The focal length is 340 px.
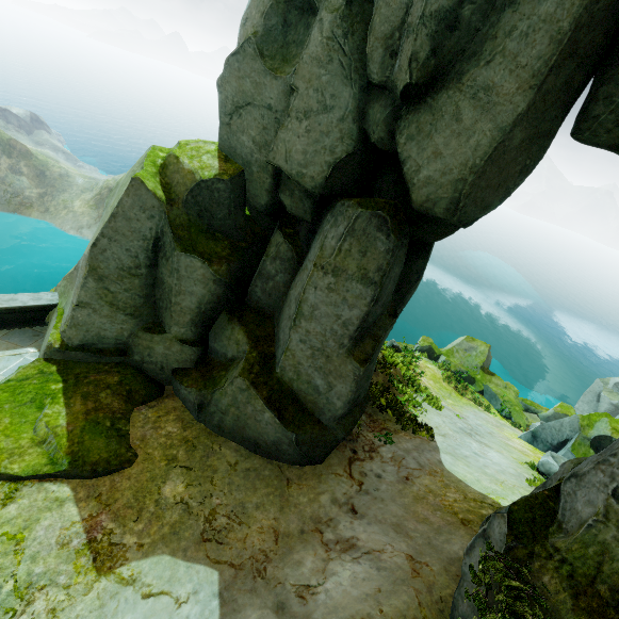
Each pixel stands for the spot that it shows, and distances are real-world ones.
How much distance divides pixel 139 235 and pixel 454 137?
772 centimetres

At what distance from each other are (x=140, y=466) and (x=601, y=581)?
8320 mm

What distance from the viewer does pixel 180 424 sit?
922 cm

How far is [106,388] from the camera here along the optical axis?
911 cm

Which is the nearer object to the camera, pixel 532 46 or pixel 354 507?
pixel 532 46

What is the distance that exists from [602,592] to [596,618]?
0.28 meters

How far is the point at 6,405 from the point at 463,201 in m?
11.0

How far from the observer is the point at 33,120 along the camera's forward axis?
49545 mm

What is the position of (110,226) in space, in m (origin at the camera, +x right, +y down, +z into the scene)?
(-5.09, -2.14, 8.68)

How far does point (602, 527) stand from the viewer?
13.7 feet

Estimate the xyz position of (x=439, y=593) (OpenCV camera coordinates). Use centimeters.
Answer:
(217, 473, 583)

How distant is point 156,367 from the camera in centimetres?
1036

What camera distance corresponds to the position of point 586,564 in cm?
408

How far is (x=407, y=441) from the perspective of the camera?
10.7 metres

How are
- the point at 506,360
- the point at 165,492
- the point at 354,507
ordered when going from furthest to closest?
1. the point at 506,360
2. the point at 354,507
3. the point at 165,492

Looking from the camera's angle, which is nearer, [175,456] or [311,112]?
[311,112]

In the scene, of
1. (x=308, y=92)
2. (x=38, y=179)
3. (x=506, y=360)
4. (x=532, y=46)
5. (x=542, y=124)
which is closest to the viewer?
(x=532, y=46)

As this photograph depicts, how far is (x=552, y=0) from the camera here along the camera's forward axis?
467 centimetres

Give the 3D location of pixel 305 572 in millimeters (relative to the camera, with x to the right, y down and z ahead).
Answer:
(-81, 5133, 6833)

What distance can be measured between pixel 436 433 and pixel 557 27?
35.7ft

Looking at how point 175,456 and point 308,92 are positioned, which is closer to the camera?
point 308,92

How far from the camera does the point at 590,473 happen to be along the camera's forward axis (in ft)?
15.0

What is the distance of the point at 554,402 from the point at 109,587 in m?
49.8
